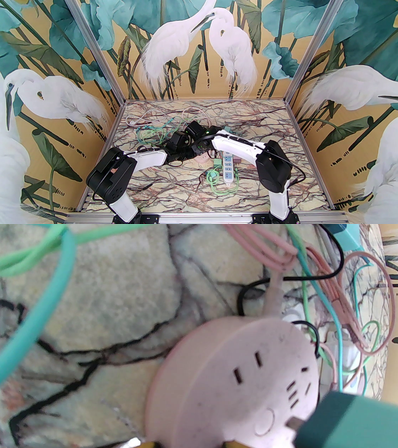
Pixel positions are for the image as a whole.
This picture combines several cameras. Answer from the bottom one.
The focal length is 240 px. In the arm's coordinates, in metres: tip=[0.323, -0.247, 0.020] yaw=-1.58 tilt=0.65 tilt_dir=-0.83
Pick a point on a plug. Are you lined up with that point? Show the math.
Plug: pixel (362, 444)
Spot straight below the gripper: (177, 444)
Offset right in the image ≈ 0.018 m
Offset up in the image ≈ 0.019 m
Image right, in the arm's axes = (cos(yaw), sin(yaw)) = (cos(-1.58), sin(-1.58)) = (-0.009, -1.000)
Image up, in the arm's axes = (-sin(yaw), cos(yaw)) = (1.000, -0.009)
Move = offset right × image right + offset up × image up = 0.018 × (-0.009, -1.000) + 0.019 × (1.000, -0.009) = (0.019, -0.018) m
Target = tip + move = (0.323, -0.247) + (0.019, -0.018) = (0.342, -0.265) m
Length of the move = √(0.019² + (-0.018)²) = 0.026 m
Lined up (within 0.02 m)? 0.026 ≥ 0.02, so no
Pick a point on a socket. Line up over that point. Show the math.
Socket: pixel (232, 380)
Spot straight below the gripper: (177, 444)
Offset right in the image ≈ 0.018 m
Offset up in the image ≈ 0.028 m
Image right, in the arm's axes = (cos(yaw), sin(yaw)) = (cos(-1.58), sin(-1.58)) = (-0.009, -1.000)
Image up, in the arm's axes = (-sin(yaw), cos(yaw)) = (1.000, -0.009)
Move = offset right × image right + offset up × image up = 0.018 × (-0.009, -1.000) + 0.028 × (1.000, -0.009) = (0.028, -0.018) m
Target = tip + move = (0.323, -0.247) + (0.028, -0.018) = (0.351, -0.265) m
Length of the move = √(0.028² + (-0.018)²) = 0.033 m
Lined up before the move (within 0.02 m)? 0.033 ≥ 0.02, so no
